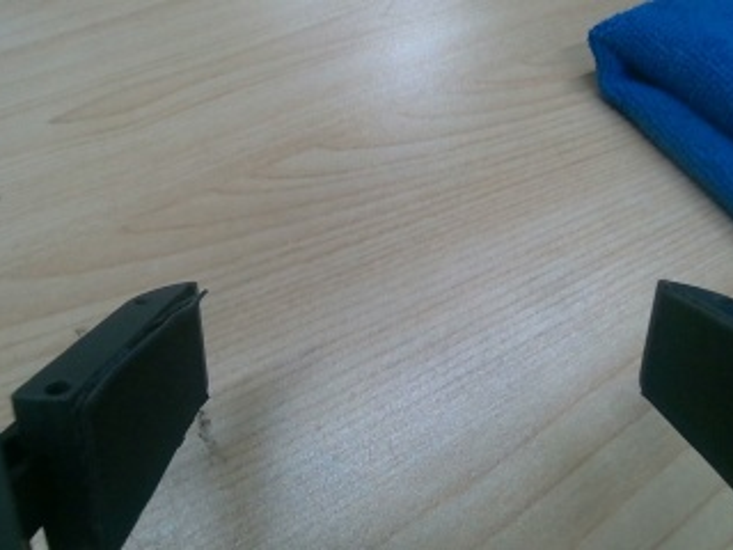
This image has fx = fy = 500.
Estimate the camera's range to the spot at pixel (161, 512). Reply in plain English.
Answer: The distance from the camera to the spot at pixel (161, 512) is 10.5 centimetres.
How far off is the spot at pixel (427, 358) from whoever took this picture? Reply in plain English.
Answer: The estimated depth of the spot at pixel (427, 358) from the camera is 12.2 centimetres.
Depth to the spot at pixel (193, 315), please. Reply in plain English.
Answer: Relative to the camera, the spot at pixel (193, 315) sits at a depth of 8.6 centimetres.
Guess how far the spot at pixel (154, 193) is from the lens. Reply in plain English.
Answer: The photo places the spot at pixel (154, 193) at a depth of 14.8 centimetres.
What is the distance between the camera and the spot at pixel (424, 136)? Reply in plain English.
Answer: The distance from the camera to the spot at pixel (424, 136) is 16.1 centimetres.
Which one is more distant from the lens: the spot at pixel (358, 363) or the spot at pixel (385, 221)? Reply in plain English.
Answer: Checking the spot at pixel (358, 363) against the spot at pixel (385, 221), the farther from the camera turns out to be the spot at pixel (385, 221).
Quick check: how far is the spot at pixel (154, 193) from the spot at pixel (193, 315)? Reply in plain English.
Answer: The distance of the spot at pixel (154, 193) from the spot at pixel (193, 315) is about 7.8 centimetres.
